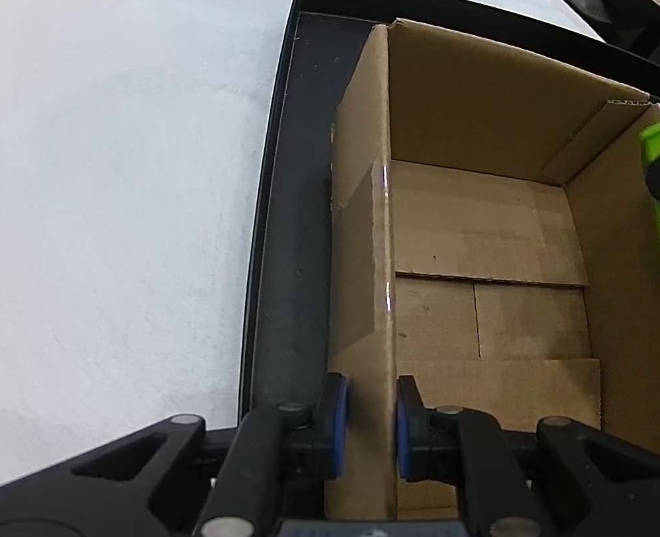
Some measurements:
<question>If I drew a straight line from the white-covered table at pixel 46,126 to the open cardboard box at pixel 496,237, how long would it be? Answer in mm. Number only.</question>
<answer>272</answer>
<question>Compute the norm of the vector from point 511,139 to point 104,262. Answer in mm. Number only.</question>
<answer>218</answer>
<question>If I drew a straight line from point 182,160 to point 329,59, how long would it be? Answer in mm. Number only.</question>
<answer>119</answer>
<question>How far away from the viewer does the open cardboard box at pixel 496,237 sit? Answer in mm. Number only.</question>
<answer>249</answer>
